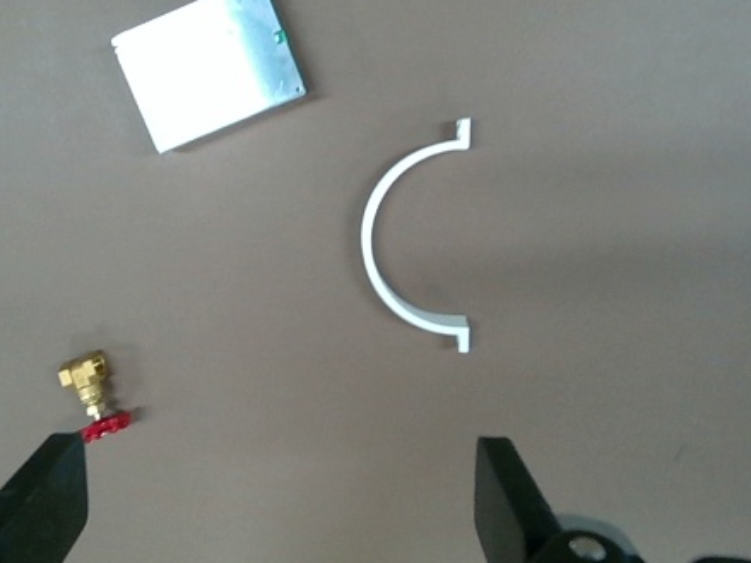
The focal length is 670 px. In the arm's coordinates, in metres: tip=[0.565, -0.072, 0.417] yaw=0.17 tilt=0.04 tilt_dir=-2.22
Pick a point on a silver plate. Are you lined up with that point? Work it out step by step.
Silver plate: at (207, 65)
Where the gripper would land: (326, 236)
Error right in the picture ≈ -0.092 m
Error up in the picture ≈ 0.145 m
Picture right, in the arm's axes = (cos(yaw), sin(yaw)) = (cos(0.17), sin(0.17)) = (0.986, 0.169)
Picture up, in the arm's axes = (-sin(yaw), cos(yaw)) = (-0.169, 0.986)
Move = error right × picture right + error up × picture up = -0.092 × (0.986, 0.169) + 0.145 × (-0.169, 0.986) = (-0.115, 0.127) m
Target = tip + move = (0.565, -0.072) + (-0.115, 0.127) = (0.450, 0.055) m
Distance to move = √((-0.115)² + 0.127²) = 0.171 m
Lined up (within 0.02 m)? 0.171 ≥ 0.02, so no
